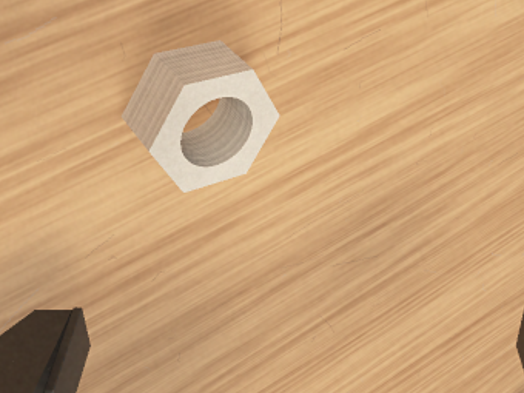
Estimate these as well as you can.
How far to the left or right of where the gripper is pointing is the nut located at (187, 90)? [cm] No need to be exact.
3 cm to the left
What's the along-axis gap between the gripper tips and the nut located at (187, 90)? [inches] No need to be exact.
2 in
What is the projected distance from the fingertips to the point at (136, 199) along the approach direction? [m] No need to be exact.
0.06 m
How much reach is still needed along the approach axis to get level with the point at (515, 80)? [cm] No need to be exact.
14 cm
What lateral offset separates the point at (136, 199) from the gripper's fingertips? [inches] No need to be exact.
2 in to the left
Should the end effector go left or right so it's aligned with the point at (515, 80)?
right
